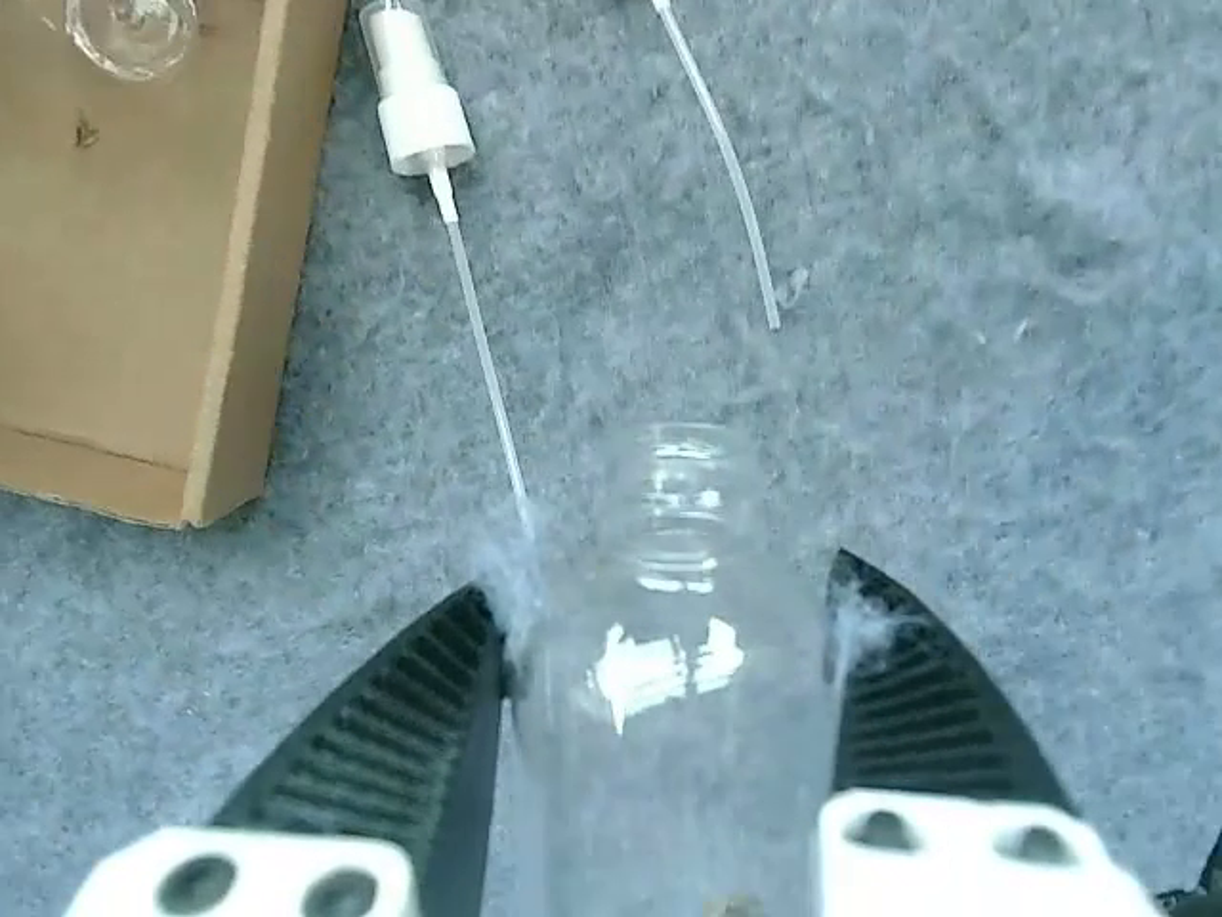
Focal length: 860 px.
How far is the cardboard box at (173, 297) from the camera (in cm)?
24.8
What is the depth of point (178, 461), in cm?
26.7
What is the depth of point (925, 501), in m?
0.251
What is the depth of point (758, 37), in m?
0.235
